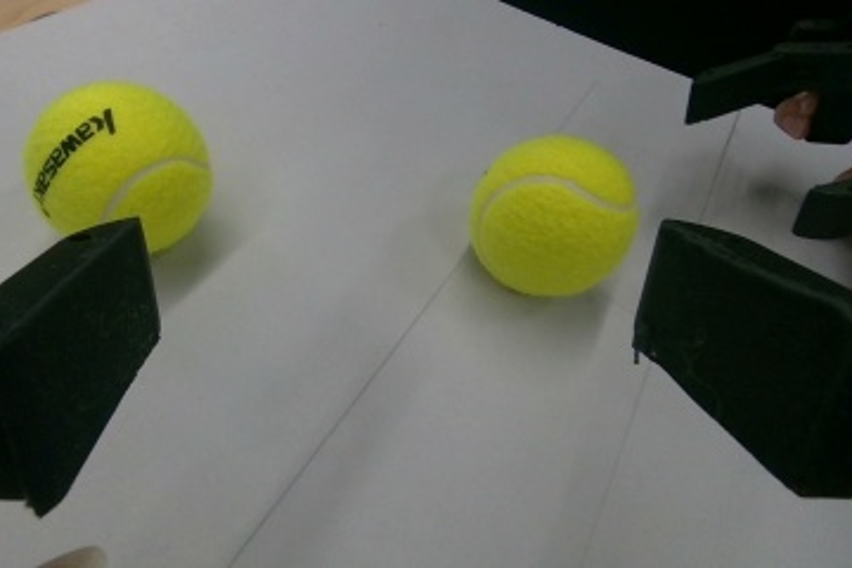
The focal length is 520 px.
How broad is the yellow tennis ball near (554, 218)?
=> The breadth of the yellow tennis ball near (554, 218) is about 0.062 meters.
Could you estimate how far the yellow tennis ball near (554, 218) is from the camera?
=> The z-distance from the camera to the yellow tennis ball near (554, 218) is 0.188 meters.
